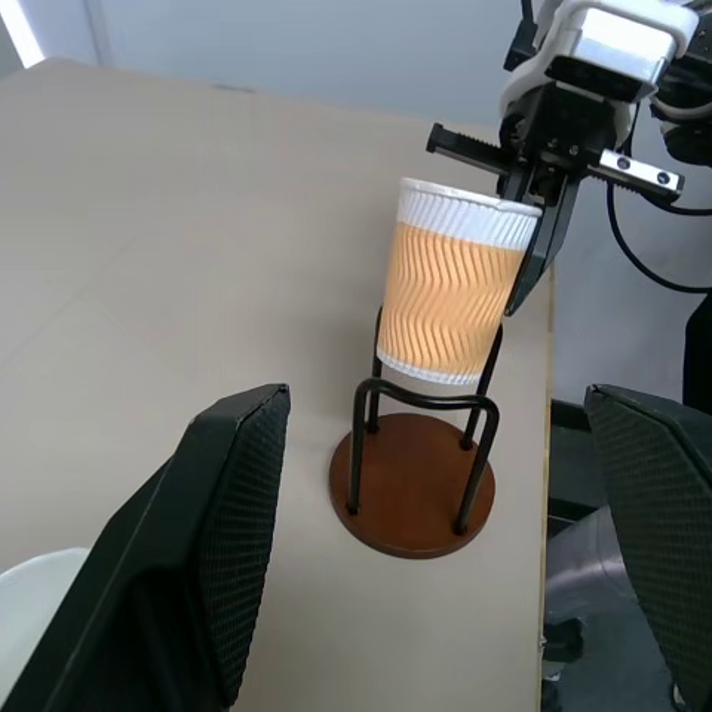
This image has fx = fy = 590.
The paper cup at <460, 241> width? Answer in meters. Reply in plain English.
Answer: The physical width of the paper cup at <460, 241> comes out to 0.055 meters.
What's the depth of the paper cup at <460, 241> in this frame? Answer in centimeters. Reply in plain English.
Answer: The range from the camera to the paper cup at <460, 241> is 24.3 centimeters.
